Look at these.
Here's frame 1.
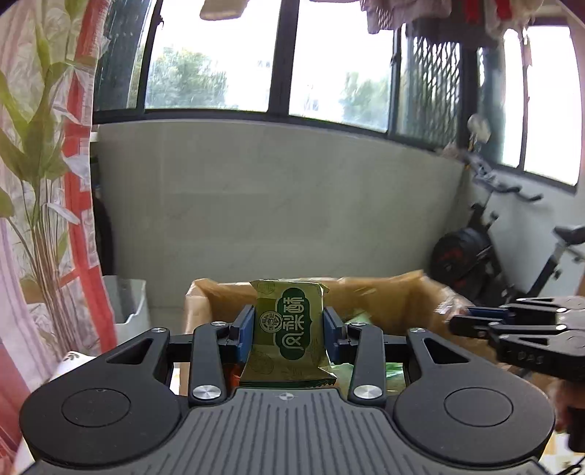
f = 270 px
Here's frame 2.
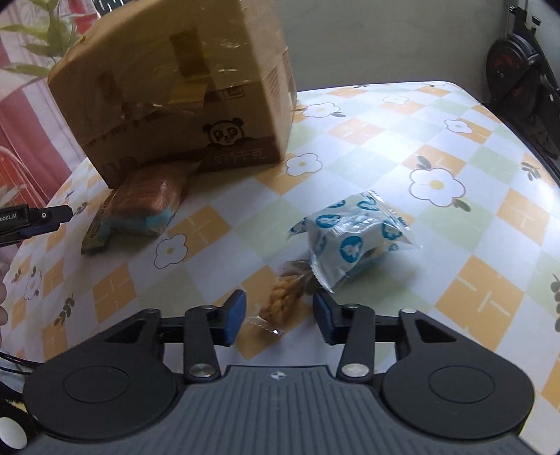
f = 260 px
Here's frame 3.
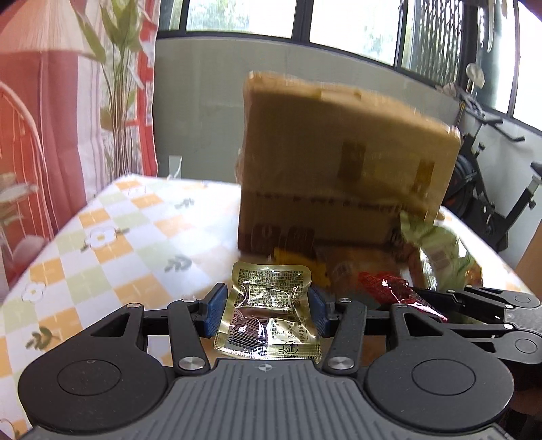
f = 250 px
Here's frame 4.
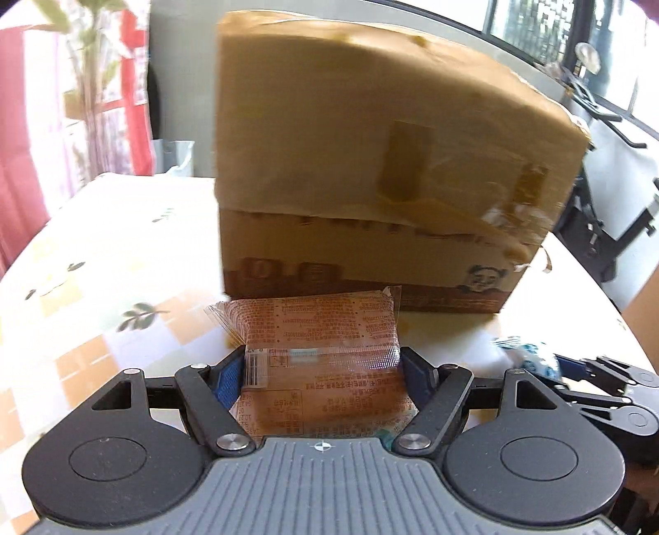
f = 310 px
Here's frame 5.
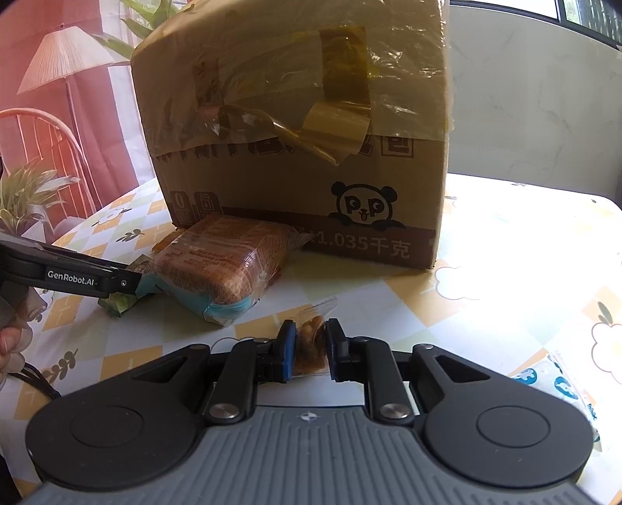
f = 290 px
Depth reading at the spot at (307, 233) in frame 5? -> Approx. 23.1 centimeters
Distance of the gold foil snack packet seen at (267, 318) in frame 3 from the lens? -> Approx. 13.5 centimeters
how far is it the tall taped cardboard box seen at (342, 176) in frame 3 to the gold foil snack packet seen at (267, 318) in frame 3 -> Approx. 20.2 centimeters
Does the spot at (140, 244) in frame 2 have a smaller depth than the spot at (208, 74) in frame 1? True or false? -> True
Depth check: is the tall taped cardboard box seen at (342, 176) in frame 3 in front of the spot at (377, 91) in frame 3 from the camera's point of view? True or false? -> True
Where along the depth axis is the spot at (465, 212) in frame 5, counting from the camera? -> Approx. 26.9 centimeters
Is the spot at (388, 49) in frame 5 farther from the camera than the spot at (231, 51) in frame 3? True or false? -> False
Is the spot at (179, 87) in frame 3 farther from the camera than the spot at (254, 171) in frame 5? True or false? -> True
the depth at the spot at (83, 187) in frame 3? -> Approx. 43.1 centimeters
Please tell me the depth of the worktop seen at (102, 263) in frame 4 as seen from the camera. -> Approx. 27.1 centimeters
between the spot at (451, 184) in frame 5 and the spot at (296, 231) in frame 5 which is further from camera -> The spot at (451, 184) in frame 5
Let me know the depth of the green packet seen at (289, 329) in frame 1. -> Approx. 13.5 centimeters
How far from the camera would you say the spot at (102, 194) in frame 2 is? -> Approx. 36.6 centimeters
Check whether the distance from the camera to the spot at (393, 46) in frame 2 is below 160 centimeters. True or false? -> True
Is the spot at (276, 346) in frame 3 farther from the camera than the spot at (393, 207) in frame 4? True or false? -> False
